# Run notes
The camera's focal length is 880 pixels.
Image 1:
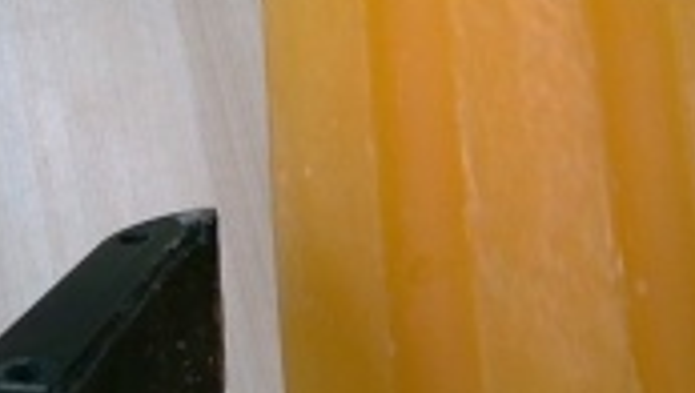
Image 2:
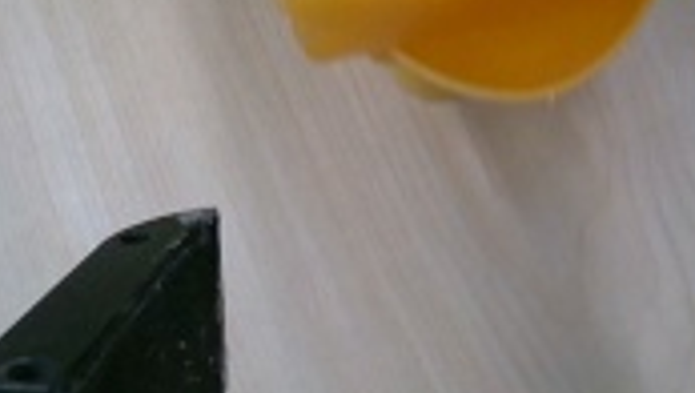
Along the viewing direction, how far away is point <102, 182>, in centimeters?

21.0 centimeters.

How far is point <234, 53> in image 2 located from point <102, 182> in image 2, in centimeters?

4.3 centimeters.

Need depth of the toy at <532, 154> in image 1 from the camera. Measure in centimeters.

11.4 centimeters.

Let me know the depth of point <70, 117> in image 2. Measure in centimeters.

21.4 centimeters.

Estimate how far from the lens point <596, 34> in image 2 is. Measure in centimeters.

13.9 centimeters.

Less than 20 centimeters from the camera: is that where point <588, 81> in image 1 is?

Yes.

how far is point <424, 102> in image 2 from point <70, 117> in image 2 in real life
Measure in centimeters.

8.3 centimeters.

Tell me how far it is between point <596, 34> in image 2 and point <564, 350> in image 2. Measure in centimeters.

7.7 centimeters.

